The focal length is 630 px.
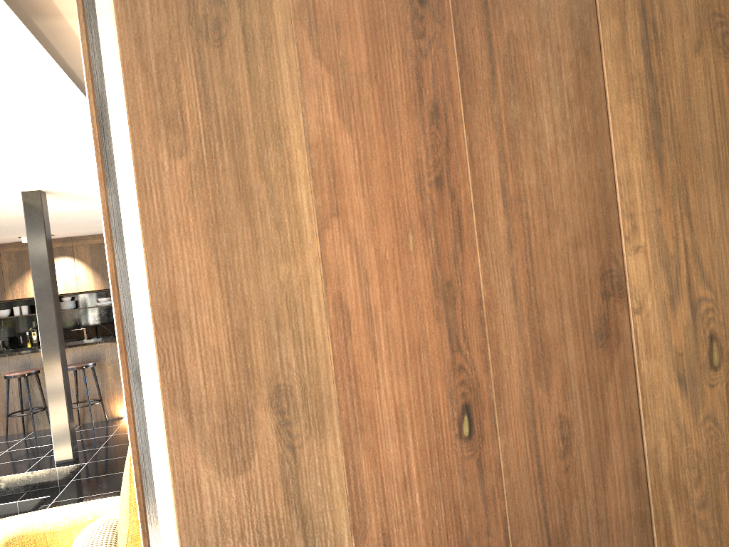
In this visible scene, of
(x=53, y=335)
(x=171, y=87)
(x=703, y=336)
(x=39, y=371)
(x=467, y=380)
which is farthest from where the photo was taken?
(x=39, y=371)

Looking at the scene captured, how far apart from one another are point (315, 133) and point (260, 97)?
116mm

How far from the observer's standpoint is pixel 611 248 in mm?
1248

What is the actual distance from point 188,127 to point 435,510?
83 cm

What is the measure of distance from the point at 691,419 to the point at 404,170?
0.77m

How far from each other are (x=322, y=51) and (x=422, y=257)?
0.42 metres

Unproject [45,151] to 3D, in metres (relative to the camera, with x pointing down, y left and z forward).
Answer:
(-0.97, 2.36, 4.68)

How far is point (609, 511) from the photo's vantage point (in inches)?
49.0

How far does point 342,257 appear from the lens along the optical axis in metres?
1.15

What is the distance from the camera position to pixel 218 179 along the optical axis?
111 cm

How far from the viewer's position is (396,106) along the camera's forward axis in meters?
1.17

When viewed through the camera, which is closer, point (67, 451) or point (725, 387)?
point (725, 387)

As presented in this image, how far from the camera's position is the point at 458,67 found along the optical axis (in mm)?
1190

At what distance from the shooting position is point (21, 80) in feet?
10.4

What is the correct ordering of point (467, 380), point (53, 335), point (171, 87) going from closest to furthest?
point (171, 87) < point (467, 380) < point (53, 335)

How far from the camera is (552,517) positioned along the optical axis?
4.01 feet

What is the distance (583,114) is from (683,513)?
82 centimetres

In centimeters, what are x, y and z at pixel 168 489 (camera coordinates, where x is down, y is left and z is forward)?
(36, 34, 111)

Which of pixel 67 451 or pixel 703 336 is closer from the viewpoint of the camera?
pixel 703 336

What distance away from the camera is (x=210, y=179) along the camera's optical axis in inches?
43.4

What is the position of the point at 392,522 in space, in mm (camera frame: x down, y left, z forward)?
(442, -52, 1163)

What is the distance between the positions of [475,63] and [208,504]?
0.94m

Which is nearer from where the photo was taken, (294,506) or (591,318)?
(294,506)
